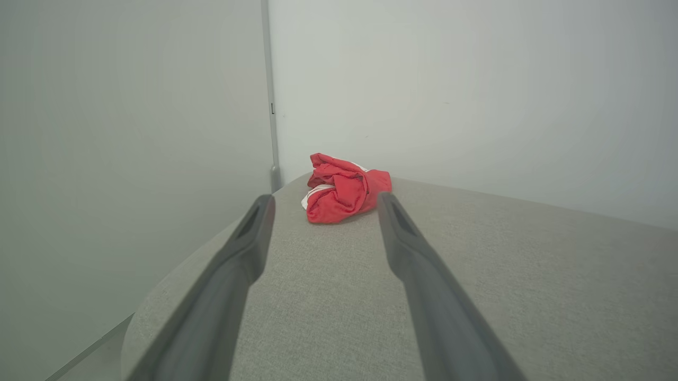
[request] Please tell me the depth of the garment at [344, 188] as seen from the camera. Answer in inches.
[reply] 16 inches.
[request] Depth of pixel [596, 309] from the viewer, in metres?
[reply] 0.26 metres.
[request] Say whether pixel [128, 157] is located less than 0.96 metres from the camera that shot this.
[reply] Yes.
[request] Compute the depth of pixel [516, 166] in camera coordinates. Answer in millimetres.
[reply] 662 millimetres.
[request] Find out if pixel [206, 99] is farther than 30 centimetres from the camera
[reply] Yes.
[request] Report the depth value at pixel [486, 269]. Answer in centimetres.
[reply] 31 centimetres.
